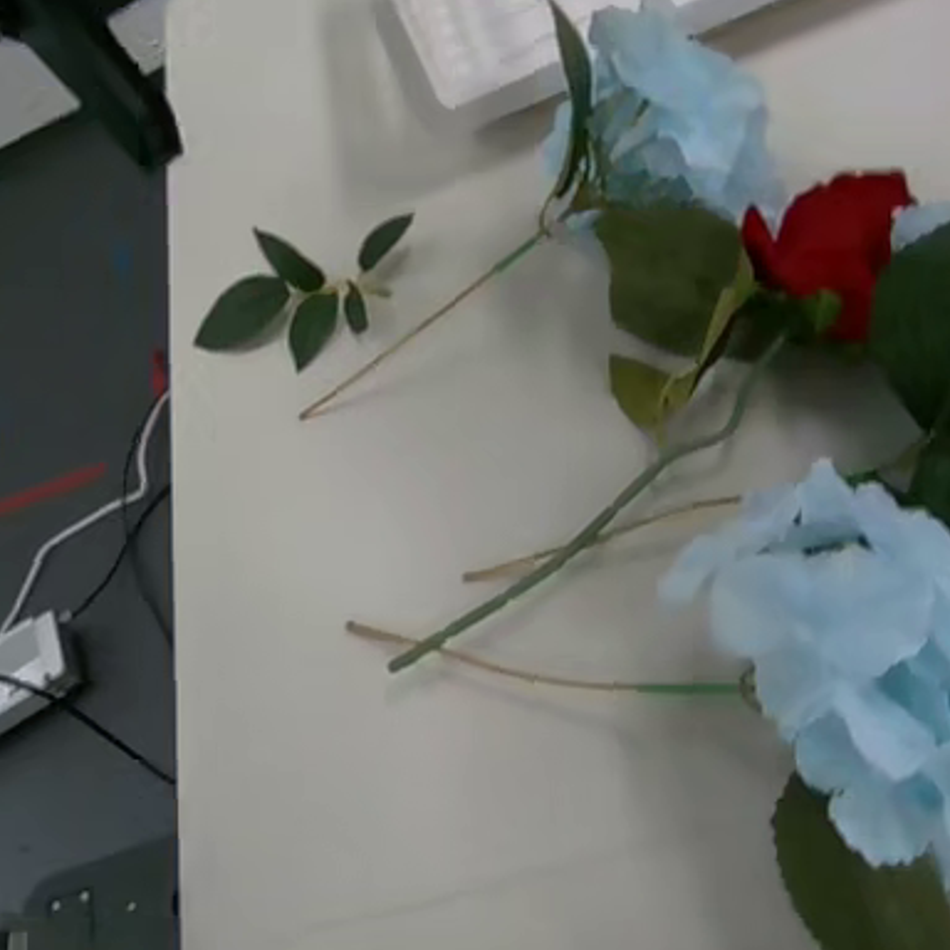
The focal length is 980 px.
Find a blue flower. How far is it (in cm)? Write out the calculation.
Pixel: (661, 110)
Endpoints: (594, 108), (765, 108)
Span in the image = 765 - 594 = 171 px
Physical span ≈ 8.0 cm
Depth = focal length * physical span / span in the image = 980 * 8.0 / 171 = 45.8 cm
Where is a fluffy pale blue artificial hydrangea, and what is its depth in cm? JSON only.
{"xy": [886, 669], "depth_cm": 28.2}
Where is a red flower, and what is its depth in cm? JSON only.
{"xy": [842, 236], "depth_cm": 41.9}
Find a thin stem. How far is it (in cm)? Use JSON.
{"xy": [538, 236], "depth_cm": 53.0}
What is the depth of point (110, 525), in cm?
168.4
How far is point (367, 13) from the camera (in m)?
0.763
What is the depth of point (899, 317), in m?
0.375
